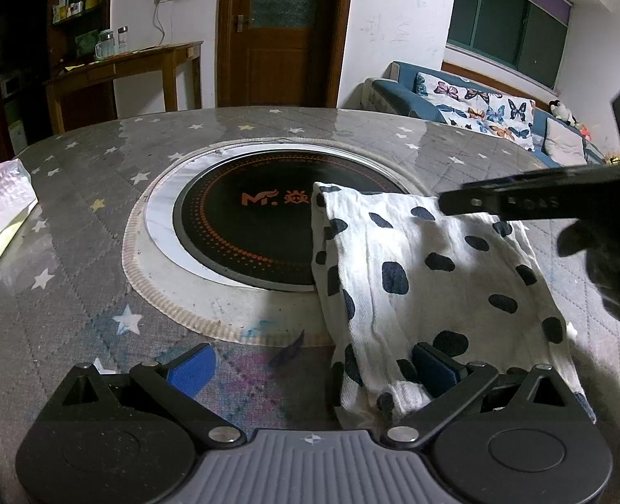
Question: Point to the round cooktop, then give the depth in m.
Answer: x=246, y=239, 0.237 m

Question: At which pixel can you see the star-print table, and how far away, in m?
Answer: x=86, y=214, 0.245 m

Question: Where in the image can you see the folded spotted cloth?
Answer: x=415, y=271

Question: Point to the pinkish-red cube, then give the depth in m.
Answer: This photo doesn't show any pinkish-red cube.

